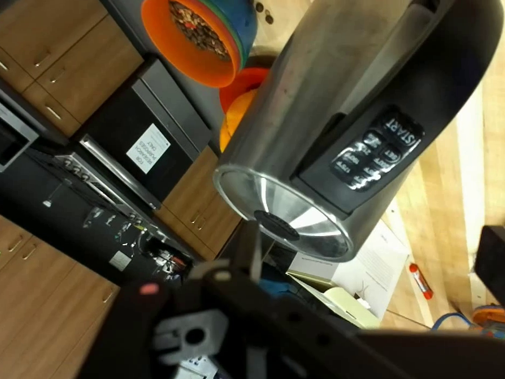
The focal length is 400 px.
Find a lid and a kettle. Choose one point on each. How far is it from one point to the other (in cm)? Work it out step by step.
Lid: pixel (303, 226), depth ≈ 26.6 cm
Kettle: pixel (306, 172), depth ≈ 23.2 cm
Gap in the image plane ≈ 3.4 cm
Depth gap = 26.6 − 23.2 = 3.4 cm
Straight-line distance = √(gap in the image plane² + depth gap²) = √(3.4² + 3.4²) = 4.8 cm
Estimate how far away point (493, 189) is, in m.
0.495
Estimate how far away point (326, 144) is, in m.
0.224
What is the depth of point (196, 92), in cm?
322.2
